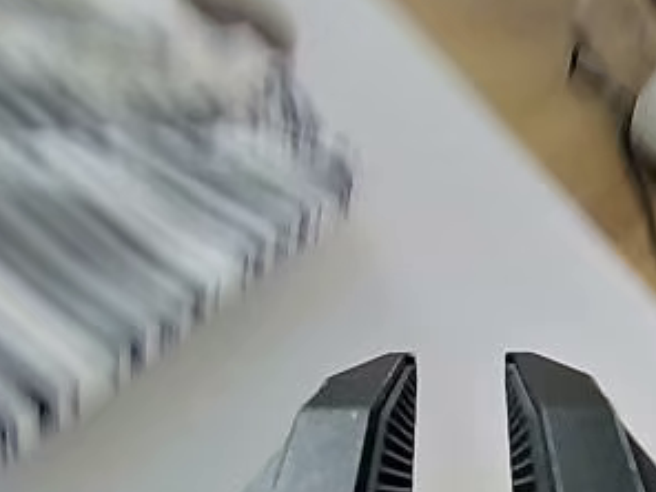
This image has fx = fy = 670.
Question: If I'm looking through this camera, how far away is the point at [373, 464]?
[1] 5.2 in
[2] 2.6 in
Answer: [2]

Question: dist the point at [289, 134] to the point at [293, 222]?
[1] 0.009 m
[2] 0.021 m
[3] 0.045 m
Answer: [3]

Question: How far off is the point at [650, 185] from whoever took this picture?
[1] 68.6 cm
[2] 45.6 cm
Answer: [2]

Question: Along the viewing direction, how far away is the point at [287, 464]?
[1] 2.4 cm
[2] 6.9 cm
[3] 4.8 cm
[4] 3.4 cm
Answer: [2]

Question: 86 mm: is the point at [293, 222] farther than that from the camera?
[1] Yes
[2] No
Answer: [1]

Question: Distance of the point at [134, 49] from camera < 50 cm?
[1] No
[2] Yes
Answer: [2]

